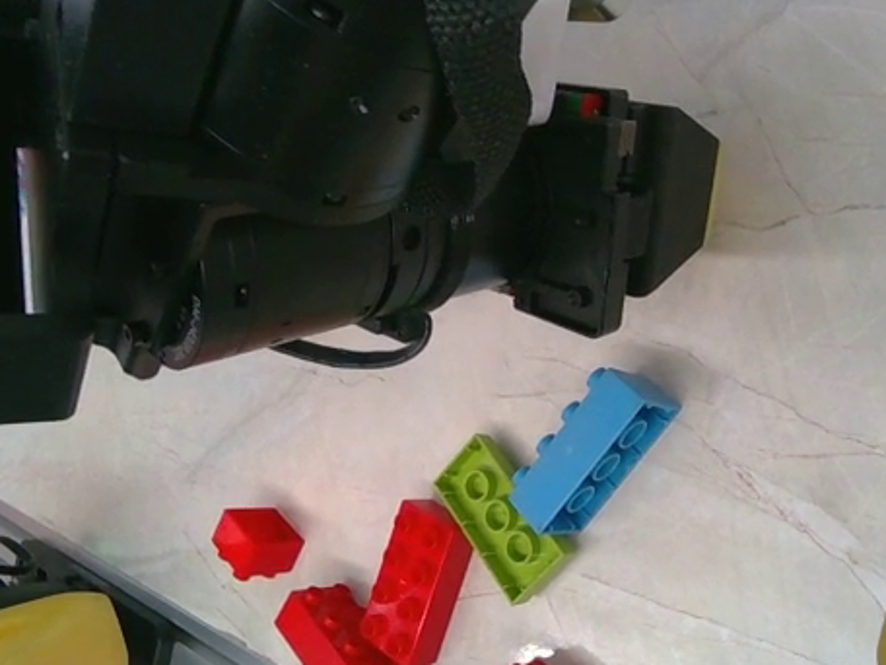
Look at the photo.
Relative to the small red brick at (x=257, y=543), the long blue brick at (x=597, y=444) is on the right in the image.
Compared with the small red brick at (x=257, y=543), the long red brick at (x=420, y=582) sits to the right in the photo.
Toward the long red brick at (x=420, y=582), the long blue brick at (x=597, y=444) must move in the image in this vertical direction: down.
